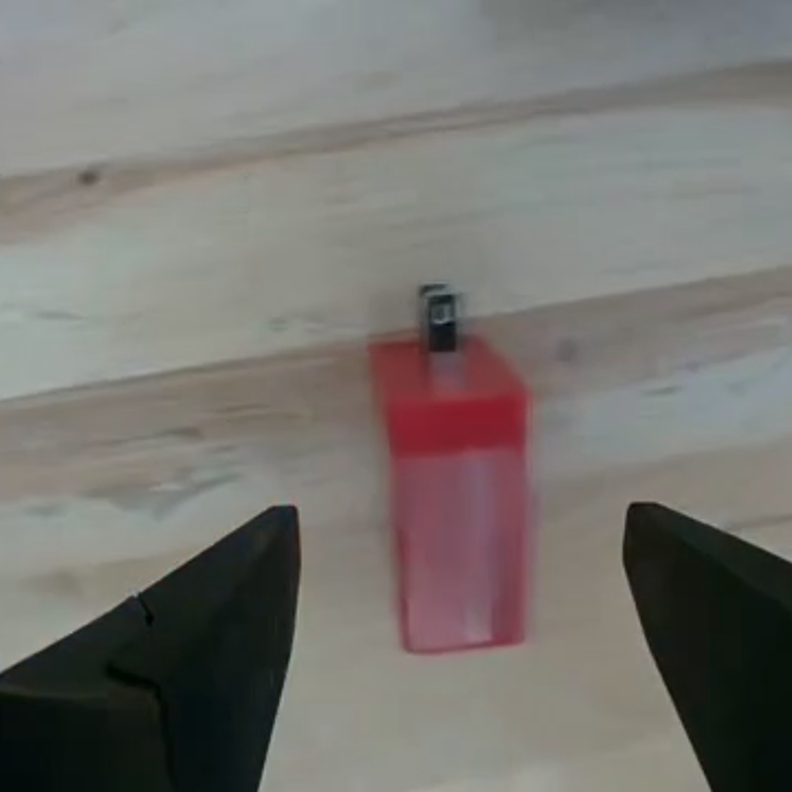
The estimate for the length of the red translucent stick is 8.0 centimeters.
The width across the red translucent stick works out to 2.7 centimeters.
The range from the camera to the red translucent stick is 13.4 centimeters.
